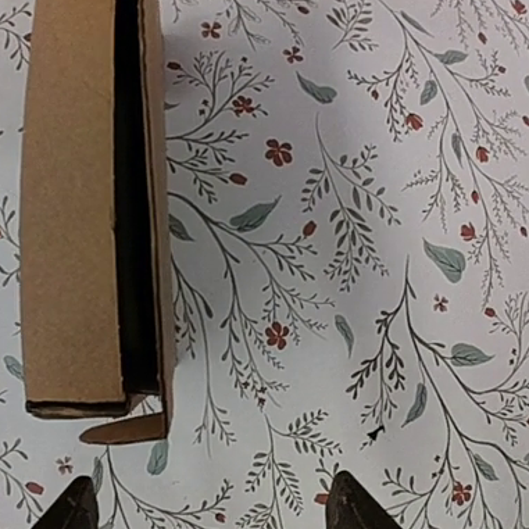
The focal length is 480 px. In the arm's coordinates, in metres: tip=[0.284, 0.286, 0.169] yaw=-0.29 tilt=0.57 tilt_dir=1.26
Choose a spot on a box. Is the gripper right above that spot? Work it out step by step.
Box: at (97, 301)
Where the gripper would land: (206, 392)
Offset right in the image ≈ -0.029 m
Offset up in the image ≈ 0.045 m
Image right, in the arm's axes = (cos(yaw), sin(yaw)) = (cos(-0.29), sin(-0.29)) = (0.958, -0.286)
Image up, in the arm's axes = (-sin(yaw), cos(yaw)) = (0.286, 0.958)
Move = offset right × image right + offset up × image up = -0.029 × (0.958, -0.286) + 0.045 × (0.286, 0.958) = (-0.015, 0.051) m
Goal = tip + move = (0.284, 0.286) + (-0.015, 0.051) = (0.269, 0.337) m
Length of the move = √((-0.015)² + 0.051²) = 0.053 m
Lined up (within 0.02 m)? 0.053 ≥ 0.02, so no
